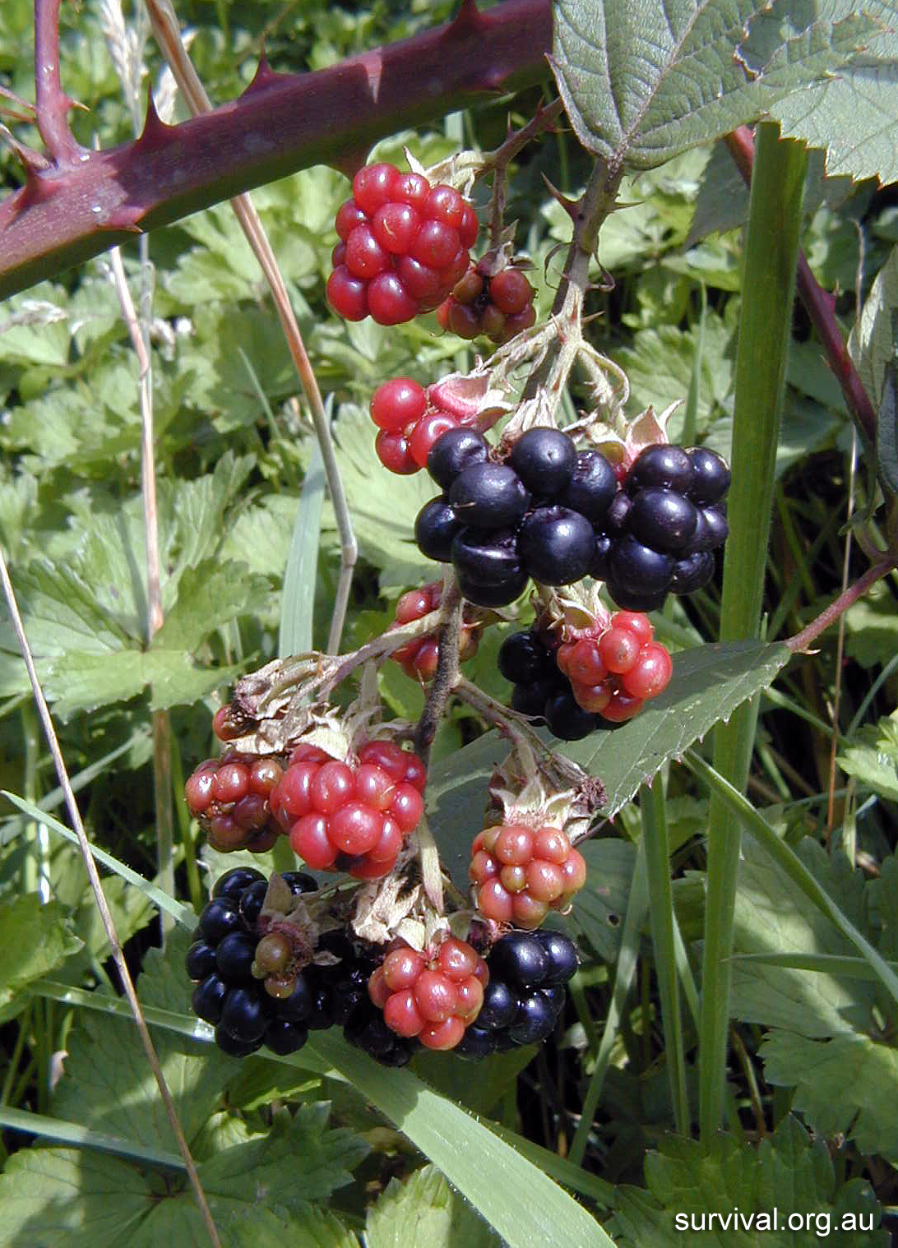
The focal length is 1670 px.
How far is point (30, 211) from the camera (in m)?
0.187
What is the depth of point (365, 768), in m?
0.176
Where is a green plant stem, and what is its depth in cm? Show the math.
Position in the image: (744, 551)
Endpoints: (707, 1134), (775, 131)
Apparent size = √((775 - 707)² + (1134 - 131)²) = 1005 px
True size ≈ 11.9 cm
Depth = focal length · true size / apparent size = 1670 · 11.9 / 1005 = 19.8 cm
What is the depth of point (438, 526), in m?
0.163
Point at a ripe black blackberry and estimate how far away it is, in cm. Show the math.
Position in the image: (515, 512)
Endpoints: (414, 532), (614, 492)
Apparent size = √((614 - 414)² + (532 - 492)²) = 204 px
True size ≈ 1.9 cm
Depth = focal length · true size / apparent size = 1670 · 1.9 / 204 = 15.6 cm
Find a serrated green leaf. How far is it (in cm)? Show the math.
Position in the image: (607, 749)
Endpoints: (432, 824), (789, 657)
Apparent size = √((789 - 432)² + (824 - 657)²) = 394 px
True size ≈ 4.6 cm
Depth = focal length · true size / apparent size = 1670 · 4.6 / 394 = 19.5 cm
